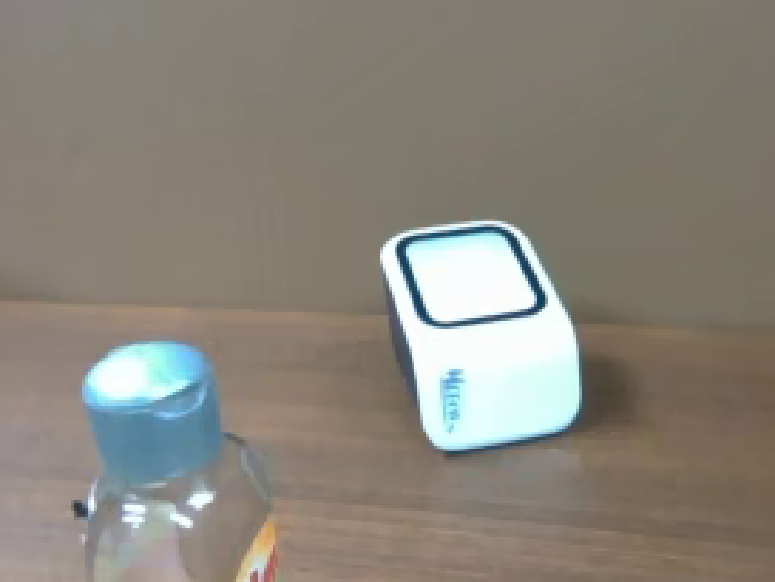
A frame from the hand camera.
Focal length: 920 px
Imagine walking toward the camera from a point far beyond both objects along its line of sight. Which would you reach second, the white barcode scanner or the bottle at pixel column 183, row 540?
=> The bottle.
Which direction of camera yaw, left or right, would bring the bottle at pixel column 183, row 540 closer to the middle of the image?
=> Left.
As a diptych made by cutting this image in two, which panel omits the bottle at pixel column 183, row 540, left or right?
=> Right.
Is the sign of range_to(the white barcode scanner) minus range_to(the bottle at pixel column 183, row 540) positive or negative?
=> Positive.
